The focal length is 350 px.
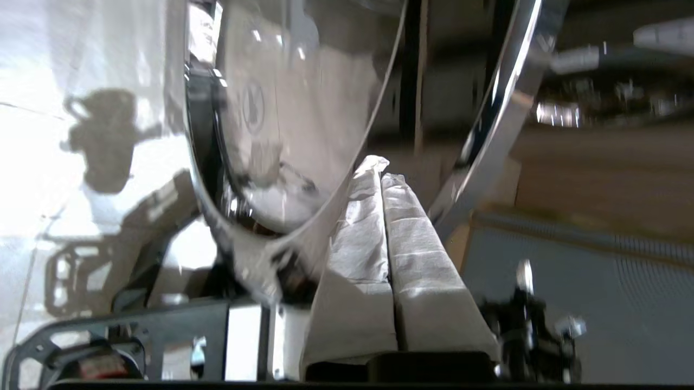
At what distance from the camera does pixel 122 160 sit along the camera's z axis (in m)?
0.827

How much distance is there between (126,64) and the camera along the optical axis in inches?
31.80

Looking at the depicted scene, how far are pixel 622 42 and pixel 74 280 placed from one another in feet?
4.351

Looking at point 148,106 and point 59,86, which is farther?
point 148,106

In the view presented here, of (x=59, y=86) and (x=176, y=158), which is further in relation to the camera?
(x=176, y=158)

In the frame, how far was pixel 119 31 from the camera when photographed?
79.2 centimetres

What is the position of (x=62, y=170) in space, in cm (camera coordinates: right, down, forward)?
(-62.1, -6.9, 76.5)

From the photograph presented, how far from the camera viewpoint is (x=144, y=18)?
0.817 m

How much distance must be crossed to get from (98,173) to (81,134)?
91mm

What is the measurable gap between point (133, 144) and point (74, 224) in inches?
8.62

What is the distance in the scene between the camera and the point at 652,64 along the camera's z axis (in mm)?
785

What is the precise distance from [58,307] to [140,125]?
452 mm

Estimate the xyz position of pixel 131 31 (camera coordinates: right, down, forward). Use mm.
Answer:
(-497, -393, 806)

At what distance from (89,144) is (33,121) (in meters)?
0.101

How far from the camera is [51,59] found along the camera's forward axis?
2.401ft

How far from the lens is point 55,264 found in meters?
0.781

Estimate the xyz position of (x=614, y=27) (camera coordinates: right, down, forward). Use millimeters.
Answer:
(552, -363, 728)

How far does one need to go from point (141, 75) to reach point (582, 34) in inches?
39.63

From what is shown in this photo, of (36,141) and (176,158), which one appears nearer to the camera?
(36,141)

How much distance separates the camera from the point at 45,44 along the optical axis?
0.725m

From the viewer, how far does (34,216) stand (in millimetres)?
749
